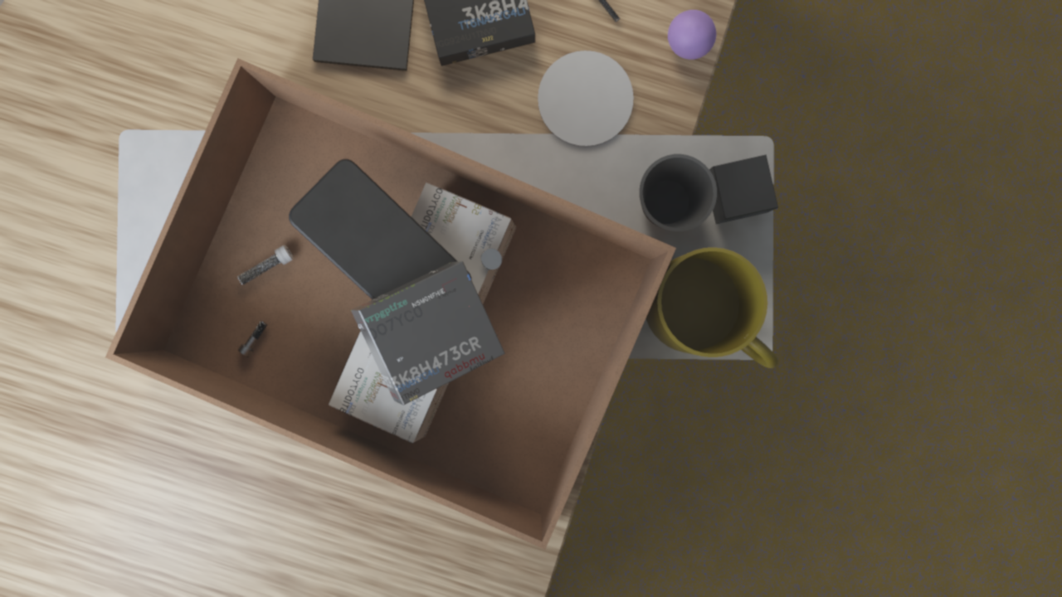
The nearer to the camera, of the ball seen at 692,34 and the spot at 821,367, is the ball seen at 692,34.
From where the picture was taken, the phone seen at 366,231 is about 86.3 cm away.
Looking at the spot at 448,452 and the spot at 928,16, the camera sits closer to the spot at 448,452.
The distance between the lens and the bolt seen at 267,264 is 94.7 cm.
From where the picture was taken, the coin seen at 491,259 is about 88.7 cm away.
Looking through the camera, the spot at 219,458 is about 95.9 cm away.
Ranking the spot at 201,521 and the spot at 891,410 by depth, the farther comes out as the spot at 891,410.
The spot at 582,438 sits 88.0 cm from the camera.
